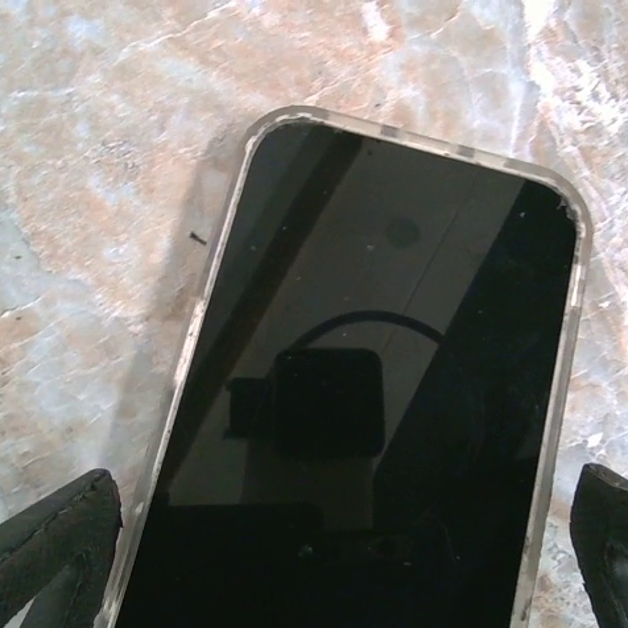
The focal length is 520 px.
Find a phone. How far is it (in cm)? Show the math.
Location: (355, 455)
Endpoints: (178, 363), (557, 435)
Span in pixels = √((557 − 178)² + (435 − 363)²) = 386 px
Actual span ≈ 7.7 cm
Depth = focal length × actual span ÷ span in pixels = 520 × 7.7 ÷ 386 = 10.4 cm
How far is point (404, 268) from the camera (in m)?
0.104
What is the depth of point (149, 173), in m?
0.114
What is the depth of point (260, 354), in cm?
10.2
